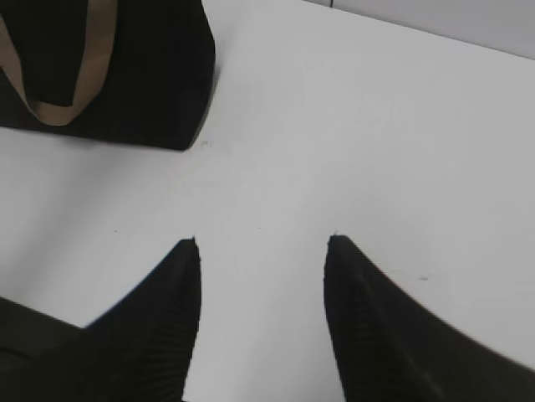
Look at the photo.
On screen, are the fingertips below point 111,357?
No.
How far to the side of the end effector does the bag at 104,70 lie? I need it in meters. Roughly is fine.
My estimate is 0.16 meters left.
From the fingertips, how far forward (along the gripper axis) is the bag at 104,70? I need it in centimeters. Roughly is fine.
About 34 centimeters.
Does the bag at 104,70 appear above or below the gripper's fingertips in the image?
The bag at 104,70 appears above the gripper's fingertips in the image.
